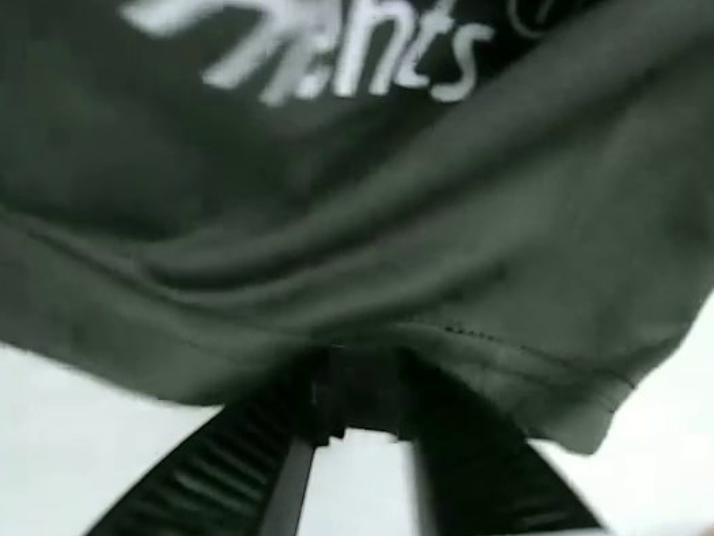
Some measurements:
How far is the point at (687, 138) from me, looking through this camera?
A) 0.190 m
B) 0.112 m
B)
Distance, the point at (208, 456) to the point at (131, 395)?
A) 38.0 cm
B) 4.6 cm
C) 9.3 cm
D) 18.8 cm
B)
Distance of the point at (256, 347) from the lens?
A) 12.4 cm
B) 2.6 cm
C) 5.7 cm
A)
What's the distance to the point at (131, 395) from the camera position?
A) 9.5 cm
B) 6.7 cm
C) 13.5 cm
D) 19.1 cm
C)
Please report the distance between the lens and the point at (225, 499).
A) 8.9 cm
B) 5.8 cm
A)
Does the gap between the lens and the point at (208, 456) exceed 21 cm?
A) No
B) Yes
A)
